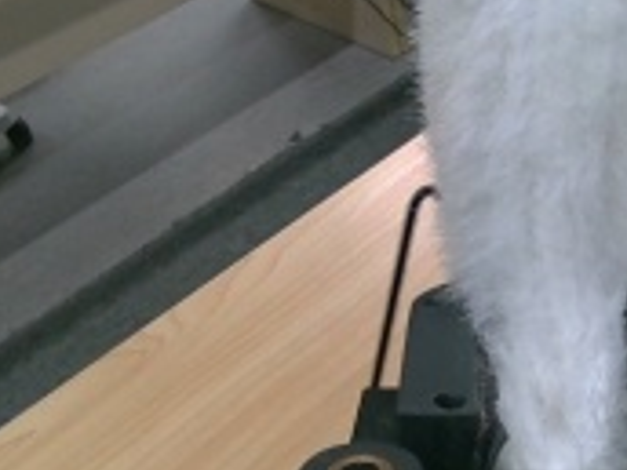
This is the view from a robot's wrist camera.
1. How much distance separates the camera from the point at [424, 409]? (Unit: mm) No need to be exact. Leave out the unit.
75
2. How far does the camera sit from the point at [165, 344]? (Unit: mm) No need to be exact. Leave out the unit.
470
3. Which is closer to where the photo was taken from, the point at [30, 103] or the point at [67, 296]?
point at [67, 296]
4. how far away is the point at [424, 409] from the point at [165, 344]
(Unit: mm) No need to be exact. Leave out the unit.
408
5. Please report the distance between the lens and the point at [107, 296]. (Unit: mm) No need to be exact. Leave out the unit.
1459
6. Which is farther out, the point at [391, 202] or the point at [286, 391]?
point at [391, 202]
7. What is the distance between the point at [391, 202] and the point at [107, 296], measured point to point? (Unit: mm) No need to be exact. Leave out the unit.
1040
